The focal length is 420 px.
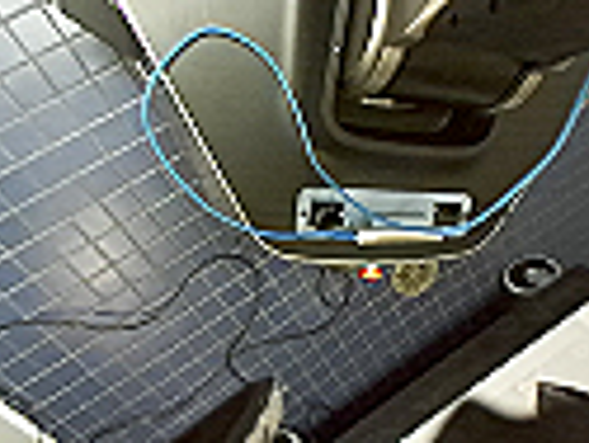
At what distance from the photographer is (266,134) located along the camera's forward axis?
395mm

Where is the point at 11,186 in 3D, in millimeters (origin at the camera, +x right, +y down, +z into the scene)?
(-405, -50, 637)

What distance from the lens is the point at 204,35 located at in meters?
0.36

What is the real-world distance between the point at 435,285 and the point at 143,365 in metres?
0.65

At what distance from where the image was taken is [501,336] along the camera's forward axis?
2.743 feet

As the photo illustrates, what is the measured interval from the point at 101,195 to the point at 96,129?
0.335 feet

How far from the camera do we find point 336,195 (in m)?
0.43

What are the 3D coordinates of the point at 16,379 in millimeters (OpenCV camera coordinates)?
(-471, 269, 743)

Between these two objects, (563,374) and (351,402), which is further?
(351,402)

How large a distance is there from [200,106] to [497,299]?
97.2cm

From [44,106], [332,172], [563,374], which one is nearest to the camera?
[332,172]

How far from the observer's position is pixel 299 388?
3.152 feet

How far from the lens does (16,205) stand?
648 mm

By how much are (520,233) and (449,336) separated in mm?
317

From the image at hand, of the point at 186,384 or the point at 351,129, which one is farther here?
the point at 186,384

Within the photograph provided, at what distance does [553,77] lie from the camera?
18.32 inches

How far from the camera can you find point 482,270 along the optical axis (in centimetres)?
101.1
